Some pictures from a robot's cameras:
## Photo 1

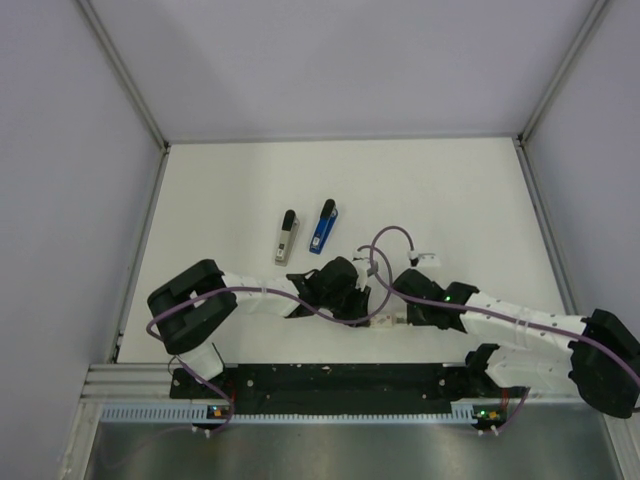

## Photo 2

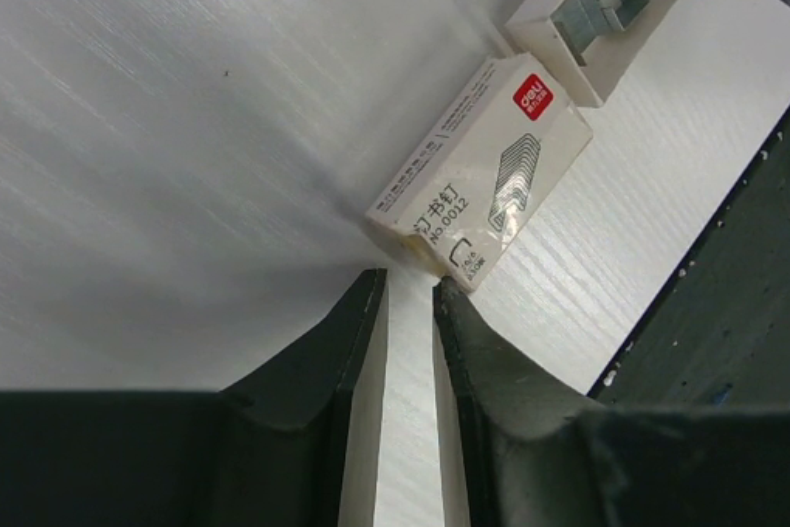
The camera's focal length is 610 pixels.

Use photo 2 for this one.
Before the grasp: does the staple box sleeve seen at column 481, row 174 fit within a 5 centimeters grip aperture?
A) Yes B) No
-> A)
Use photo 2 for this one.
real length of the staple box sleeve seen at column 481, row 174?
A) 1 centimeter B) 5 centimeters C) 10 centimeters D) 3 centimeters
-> B)
